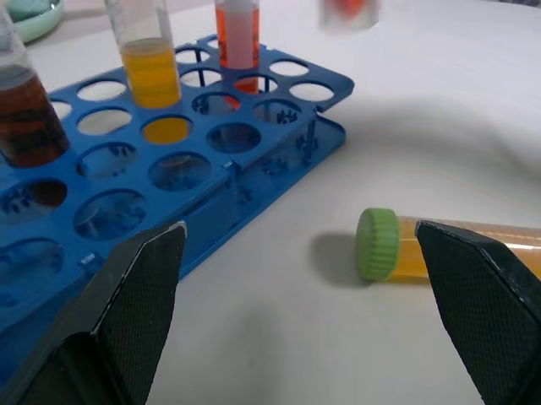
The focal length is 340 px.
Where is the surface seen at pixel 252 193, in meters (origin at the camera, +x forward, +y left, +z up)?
(0.201, 0.011, 0.006)

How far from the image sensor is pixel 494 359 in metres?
0.07

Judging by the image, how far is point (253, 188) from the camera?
204mm

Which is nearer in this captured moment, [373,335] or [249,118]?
[373,335]

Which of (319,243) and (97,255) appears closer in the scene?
(97,255)

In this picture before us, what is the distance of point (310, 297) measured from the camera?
0.515 feet

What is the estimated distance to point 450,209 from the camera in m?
0.20

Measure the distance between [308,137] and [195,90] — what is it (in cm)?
7.7

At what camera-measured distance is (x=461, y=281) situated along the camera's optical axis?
78mm

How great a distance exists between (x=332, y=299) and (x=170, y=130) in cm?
12.9

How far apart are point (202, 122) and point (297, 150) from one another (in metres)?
0.07

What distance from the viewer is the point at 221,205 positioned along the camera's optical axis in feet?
0.54

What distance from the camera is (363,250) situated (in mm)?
158

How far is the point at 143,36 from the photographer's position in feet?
0.54

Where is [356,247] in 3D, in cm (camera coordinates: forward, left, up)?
(17.0, -4.4, -2.2)

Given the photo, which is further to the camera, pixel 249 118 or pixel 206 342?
pixel 249 118

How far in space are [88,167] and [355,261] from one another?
148mm

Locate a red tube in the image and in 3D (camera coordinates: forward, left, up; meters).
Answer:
(237, 34), at (0.215, 0.021, 0.110)
